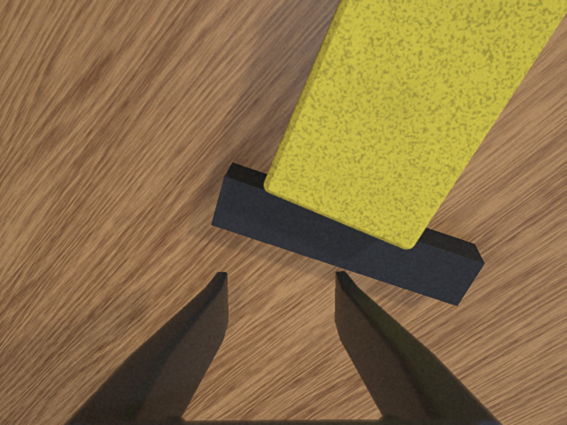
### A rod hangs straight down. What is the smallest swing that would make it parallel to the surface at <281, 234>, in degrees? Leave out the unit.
90

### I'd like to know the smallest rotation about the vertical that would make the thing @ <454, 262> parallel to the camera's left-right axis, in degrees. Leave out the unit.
17

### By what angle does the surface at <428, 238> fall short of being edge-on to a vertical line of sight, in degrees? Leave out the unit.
0

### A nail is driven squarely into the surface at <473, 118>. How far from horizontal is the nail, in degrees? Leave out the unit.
90

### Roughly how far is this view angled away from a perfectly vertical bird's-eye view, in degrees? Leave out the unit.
28

